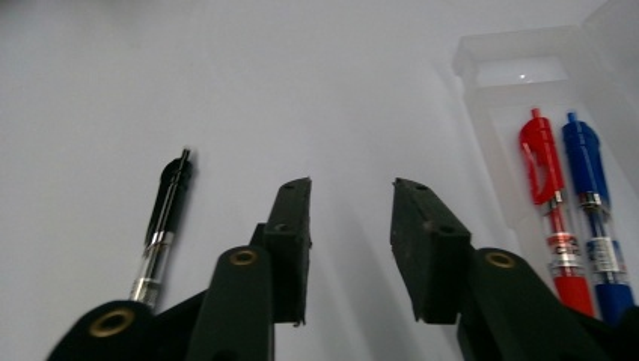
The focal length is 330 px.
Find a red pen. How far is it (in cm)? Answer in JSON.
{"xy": [535, 137], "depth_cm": 17.2}
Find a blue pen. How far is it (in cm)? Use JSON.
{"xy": [614, 291], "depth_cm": 13.4}
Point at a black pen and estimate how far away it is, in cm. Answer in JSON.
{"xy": [177, 175], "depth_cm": 18.2}
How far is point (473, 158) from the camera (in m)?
0.182
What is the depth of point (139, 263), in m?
0.169
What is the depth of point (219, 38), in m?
0.246
